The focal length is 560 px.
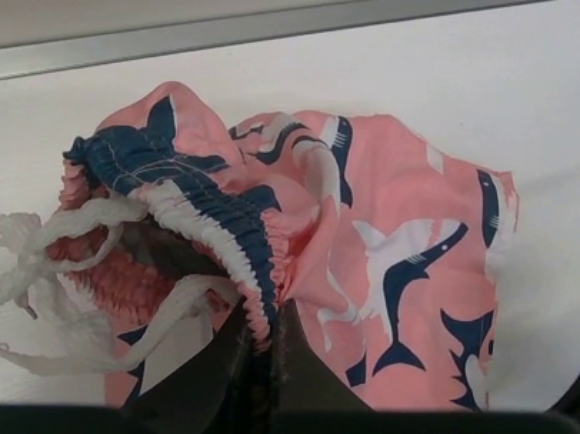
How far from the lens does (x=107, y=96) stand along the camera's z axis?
0.405m

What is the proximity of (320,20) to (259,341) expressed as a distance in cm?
42.2

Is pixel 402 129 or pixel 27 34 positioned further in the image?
pixel 402 129

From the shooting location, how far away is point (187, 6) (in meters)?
0.415

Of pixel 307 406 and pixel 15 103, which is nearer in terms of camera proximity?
pixel 307 406

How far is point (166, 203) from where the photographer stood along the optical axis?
13.4cm

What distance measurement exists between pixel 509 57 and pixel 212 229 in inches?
20.26

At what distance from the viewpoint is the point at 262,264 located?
0.431 feet

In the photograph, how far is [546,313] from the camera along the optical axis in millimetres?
504

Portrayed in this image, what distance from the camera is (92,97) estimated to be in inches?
15.75

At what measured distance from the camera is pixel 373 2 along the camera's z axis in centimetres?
50.9

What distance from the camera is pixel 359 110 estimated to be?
1.572 feet

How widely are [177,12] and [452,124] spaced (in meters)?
0.256

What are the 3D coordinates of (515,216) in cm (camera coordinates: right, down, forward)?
(19.7, -0.1, 49.2)

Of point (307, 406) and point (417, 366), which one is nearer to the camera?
point (307, 406)

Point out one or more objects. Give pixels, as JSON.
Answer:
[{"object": "white drawstring", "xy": [6, 304]}]

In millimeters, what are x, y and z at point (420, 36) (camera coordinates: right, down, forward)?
(120, -166, 522)

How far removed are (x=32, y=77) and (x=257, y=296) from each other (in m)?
0.333
